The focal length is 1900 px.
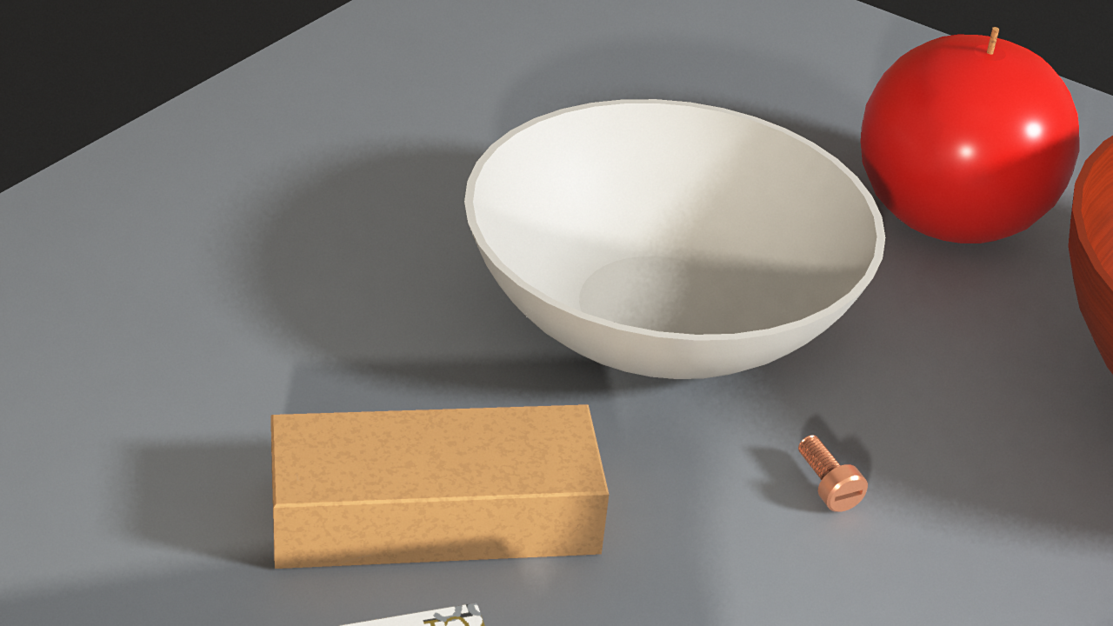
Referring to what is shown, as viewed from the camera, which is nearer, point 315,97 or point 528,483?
point 528,483

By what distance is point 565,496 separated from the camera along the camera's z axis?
57.6cm

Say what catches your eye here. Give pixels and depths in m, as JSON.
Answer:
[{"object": "box", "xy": [436, 485], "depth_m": 0.574}, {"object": "bolt", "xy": [834, 476], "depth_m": 0.611}]

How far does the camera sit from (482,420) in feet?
1.967

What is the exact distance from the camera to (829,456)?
0.623m

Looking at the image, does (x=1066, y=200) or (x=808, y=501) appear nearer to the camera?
(x=808, y=501)

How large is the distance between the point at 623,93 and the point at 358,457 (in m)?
0.289

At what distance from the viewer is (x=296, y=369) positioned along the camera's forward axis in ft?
2.148

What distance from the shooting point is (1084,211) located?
0.669m

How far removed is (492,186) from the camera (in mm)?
687

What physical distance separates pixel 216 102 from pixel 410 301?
156 mm

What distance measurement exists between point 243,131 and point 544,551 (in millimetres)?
265

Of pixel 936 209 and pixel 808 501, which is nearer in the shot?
pixel 808 501

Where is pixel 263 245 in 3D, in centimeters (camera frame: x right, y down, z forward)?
(-11.0, -2.5, 71.1)

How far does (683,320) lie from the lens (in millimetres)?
687

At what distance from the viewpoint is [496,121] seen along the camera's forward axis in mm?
793

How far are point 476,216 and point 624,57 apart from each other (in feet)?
0.685

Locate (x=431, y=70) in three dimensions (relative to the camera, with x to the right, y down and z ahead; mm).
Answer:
(-54, -105, 821)
